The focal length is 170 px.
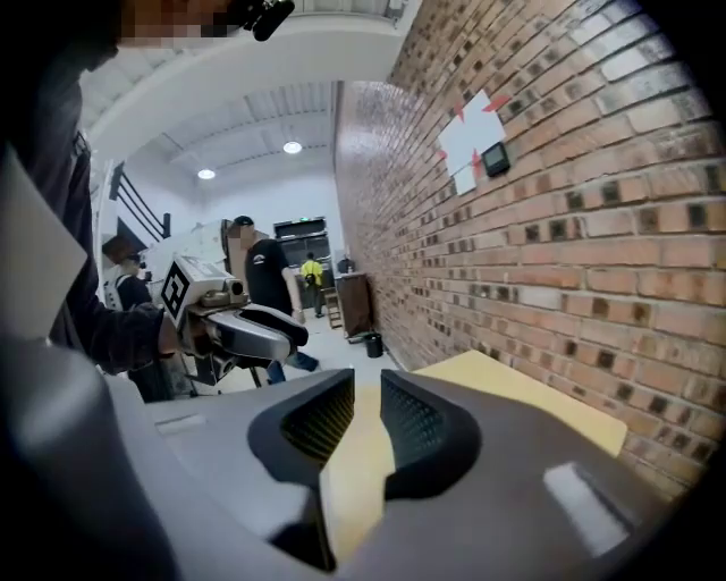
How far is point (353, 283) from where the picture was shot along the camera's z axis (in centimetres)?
235.4

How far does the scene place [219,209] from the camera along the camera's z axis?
4.18 metres

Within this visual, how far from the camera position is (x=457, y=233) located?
25.55 inches

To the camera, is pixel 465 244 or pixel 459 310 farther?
pixel 459 310

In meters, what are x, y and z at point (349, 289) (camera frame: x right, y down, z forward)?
(-0.239, 0.042, 2.356)

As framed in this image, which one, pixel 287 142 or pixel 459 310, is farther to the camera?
pixel 287 142

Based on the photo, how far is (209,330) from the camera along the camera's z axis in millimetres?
147

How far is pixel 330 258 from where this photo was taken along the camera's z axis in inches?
199.75

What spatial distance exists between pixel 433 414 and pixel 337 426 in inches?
2.12

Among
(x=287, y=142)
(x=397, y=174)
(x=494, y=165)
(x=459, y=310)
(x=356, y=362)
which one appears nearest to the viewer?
(x=494, y=165)

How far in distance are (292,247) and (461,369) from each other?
5353 mm

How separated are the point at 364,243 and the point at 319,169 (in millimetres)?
4148

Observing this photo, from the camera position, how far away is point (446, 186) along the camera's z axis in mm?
641

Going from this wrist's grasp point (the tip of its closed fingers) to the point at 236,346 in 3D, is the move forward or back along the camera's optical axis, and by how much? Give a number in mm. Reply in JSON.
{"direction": "forward", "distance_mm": 41}

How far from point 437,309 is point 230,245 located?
5.883 ft

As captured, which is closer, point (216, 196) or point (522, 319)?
point (522, 319)

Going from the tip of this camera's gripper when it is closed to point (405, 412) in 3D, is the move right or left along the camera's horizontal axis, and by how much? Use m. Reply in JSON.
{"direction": "right", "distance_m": 0.028}

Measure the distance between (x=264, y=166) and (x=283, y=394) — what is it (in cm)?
664.7

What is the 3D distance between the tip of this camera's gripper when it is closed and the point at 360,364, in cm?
205.1

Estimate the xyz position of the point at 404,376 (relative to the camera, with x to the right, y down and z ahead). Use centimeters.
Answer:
(2.3, 5.5, 9.7)

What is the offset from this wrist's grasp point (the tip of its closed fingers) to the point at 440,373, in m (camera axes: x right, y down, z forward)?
(0.262, 0.249, 0.428)

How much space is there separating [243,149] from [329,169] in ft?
9.03

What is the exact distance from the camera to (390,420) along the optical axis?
93 mm

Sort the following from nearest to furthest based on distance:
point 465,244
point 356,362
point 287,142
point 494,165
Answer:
point 494,165 → point 465,244 → point 356,362 → point 287,142

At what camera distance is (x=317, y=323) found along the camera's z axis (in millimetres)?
3813

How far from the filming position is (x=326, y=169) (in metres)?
4.76

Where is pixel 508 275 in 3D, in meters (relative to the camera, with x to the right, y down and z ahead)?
(0.443, -0.037, 0.450)
